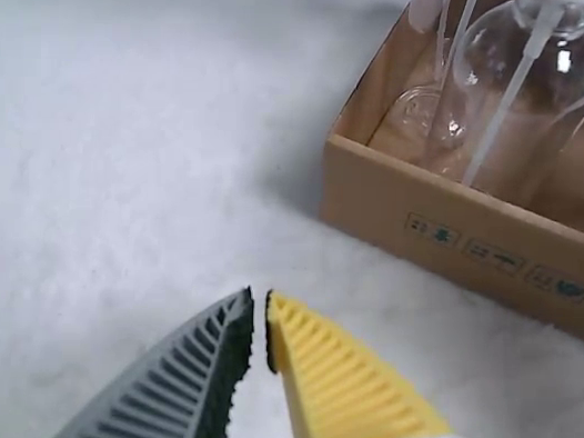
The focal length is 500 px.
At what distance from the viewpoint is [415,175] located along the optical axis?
0.195 meters

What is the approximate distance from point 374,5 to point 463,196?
0.726ft

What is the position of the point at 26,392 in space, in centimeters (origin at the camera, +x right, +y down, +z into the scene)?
(-11.7, 7.6, 22.4)

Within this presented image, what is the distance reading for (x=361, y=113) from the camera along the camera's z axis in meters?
0.242

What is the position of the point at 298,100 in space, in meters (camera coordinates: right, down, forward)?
(0.004, -0.074, 0.312)

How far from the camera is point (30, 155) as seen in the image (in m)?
0.297

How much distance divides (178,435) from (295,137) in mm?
228

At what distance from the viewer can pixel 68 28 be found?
0.355 m

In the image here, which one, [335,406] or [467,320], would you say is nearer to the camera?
[335,406]

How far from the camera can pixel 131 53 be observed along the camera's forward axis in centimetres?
33.8

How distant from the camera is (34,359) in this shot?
0.761ft

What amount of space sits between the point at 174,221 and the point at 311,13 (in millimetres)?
187

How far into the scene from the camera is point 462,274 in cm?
23.5

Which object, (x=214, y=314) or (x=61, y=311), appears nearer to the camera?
(x=214, y=314)

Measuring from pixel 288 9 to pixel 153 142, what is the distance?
0.145 meters

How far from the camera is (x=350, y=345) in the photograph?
116 millimetres

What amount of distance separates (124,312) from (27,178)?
108 millimetres

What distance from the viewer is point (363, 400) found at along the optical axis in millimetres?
99

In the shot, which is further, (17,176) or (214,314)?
(17,176)

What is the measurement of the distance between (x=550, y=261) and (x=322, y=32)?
0.222 metres

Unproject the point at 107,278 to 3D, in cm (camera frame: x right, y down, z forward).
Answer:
(-9.3, 3.0, 25.4)
